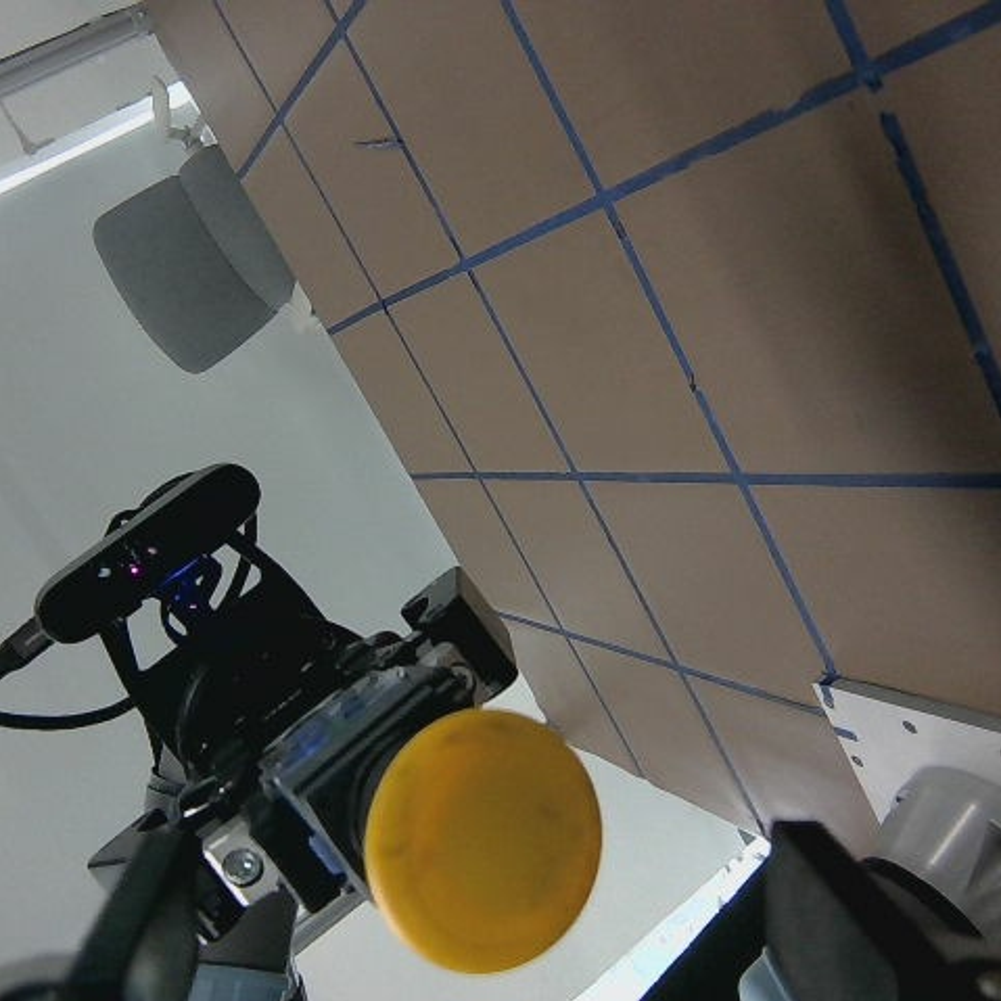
[request] Hey, how wide's the yellow cap, in m? Just the number.
[reply] 0.038
[request] How far is the yellow cap from where the picture was taken, in m? Just the number.
[reply] 0.156
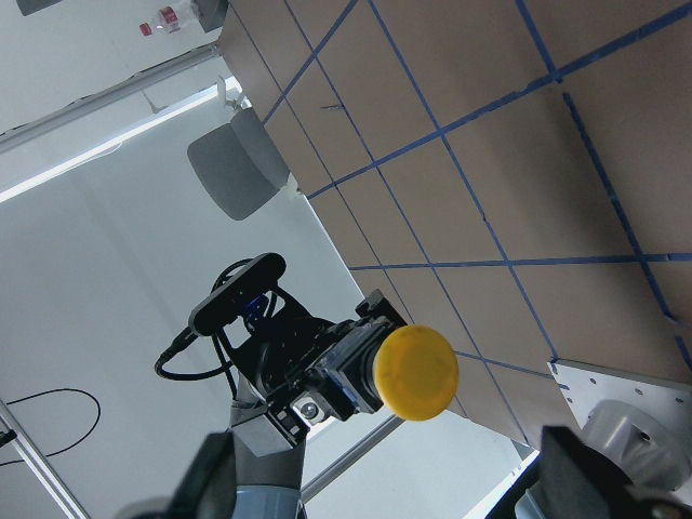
[request] How far is the yellow cap from where the picture was taken, in m? Just the number.
[reply] 0.218
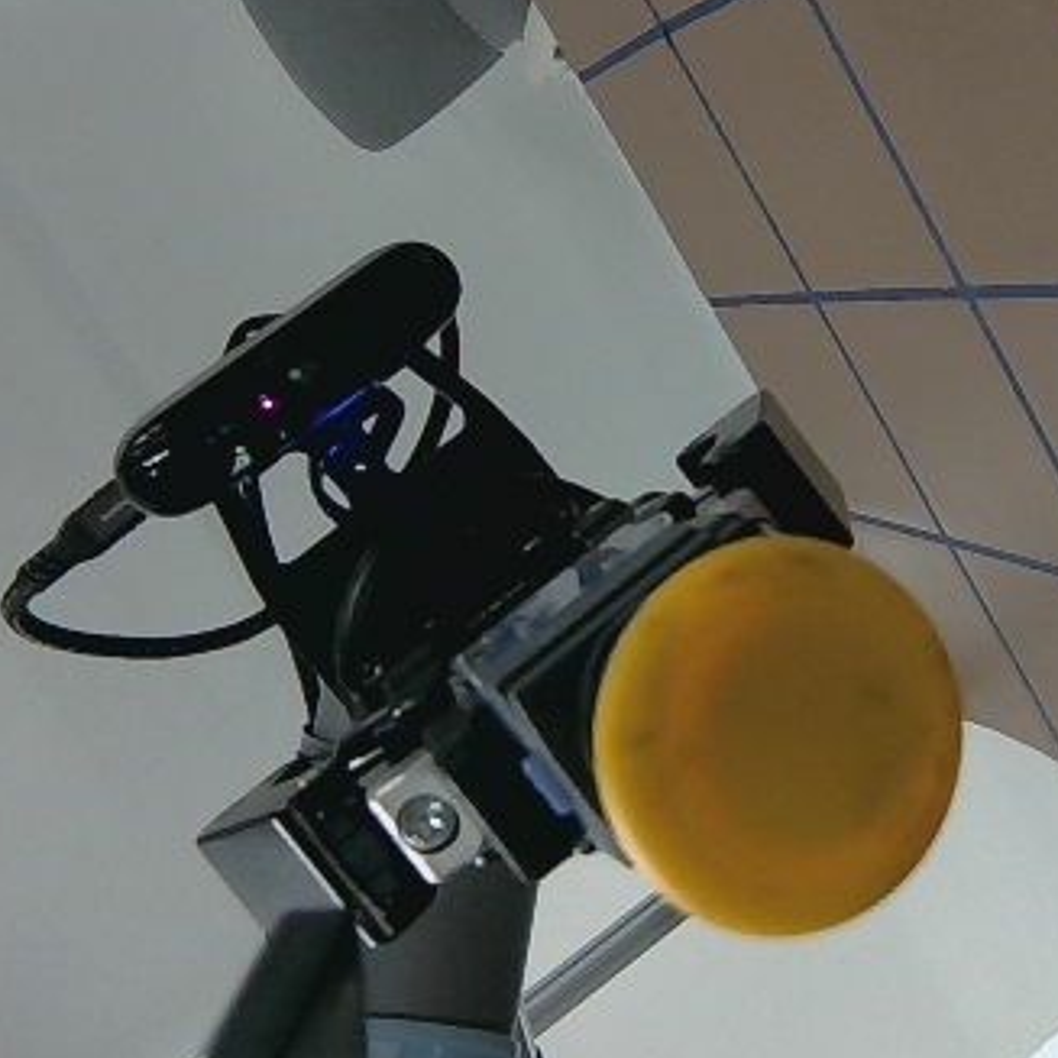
[request] How far is the yellow cap from where the picture was taken, in m? Just the number.
[reply] 0.157
